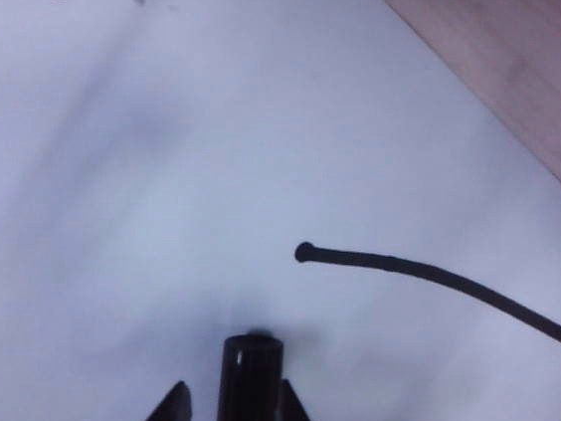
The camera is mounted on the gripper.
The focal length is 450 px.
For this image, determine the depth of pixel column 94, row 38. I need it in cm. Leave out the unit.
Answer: 12.6
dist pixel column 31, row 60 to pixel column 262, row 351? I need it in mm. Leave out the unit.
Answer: 102
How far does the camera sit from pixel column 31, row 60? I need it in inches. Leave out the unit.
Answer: 5.0
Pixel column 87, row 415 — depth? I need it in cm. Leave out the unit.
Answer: 12.4
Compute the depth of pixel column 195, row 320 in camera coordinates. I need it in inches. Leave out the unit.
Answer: 4.8
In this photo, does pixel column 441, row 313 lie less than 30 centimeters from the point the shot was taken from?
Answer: yes
